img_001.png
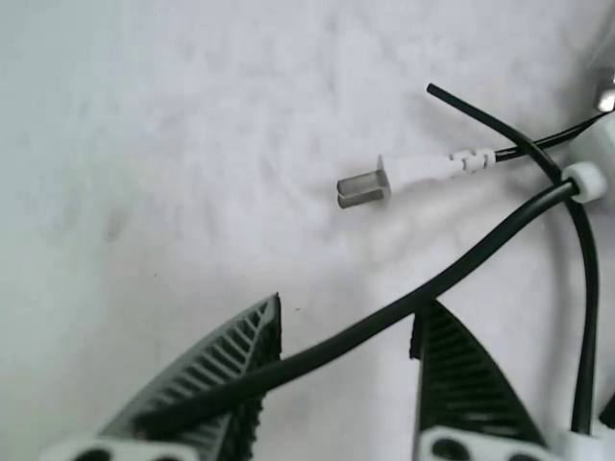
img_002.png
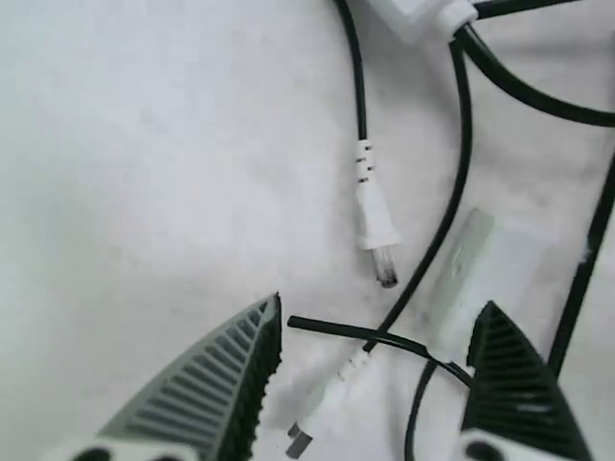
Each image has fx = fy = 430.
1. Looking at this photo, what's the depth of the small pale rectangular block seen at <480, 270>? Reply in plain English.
I'd estimate 16.7 centimeters.
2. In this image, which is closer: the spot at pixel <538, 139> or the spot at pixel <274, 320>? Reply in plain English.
The spot at pixel <274, 320> is closest.
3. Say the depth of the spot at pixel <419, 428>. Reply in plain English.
That's 18.5 centimeters.
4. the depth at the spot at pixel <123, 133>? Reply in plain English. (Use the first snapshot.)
Maybe 18.3 centimeters.
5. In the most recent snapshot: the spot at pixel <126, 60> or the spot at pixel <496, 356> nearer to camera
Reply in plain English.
The spot at pixel <496, 356>, it seems.
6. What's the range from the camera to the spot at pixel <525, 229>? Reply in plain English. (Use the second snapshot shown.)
It's roughly 16.1 centimeters from the lens.
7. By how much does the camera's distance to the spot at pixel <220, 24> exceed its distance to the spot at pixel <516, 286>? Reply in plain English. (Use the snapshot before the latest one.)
The gap is 4.7 centimeters.
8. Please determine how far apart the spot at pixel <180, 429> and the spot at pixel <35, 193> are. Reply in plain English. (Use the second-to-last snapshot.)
Around 15.0 centimeters.
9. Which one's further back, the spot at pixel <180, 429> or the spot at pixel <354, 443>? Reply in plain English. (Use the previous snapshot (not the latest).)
The spot at pixel <354, 443> is the more distant one.
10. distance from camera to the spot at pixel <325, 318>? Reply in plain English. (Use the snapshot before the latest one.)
I'd say 14.8 centimeters.
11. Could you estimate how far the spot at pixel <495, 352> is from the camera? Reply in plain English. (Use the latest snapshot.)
Roughly 9.9 centimeters.
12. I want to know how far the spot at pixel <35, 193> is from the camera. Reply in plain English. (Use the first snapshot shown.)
18.6 centimeters, roughly.
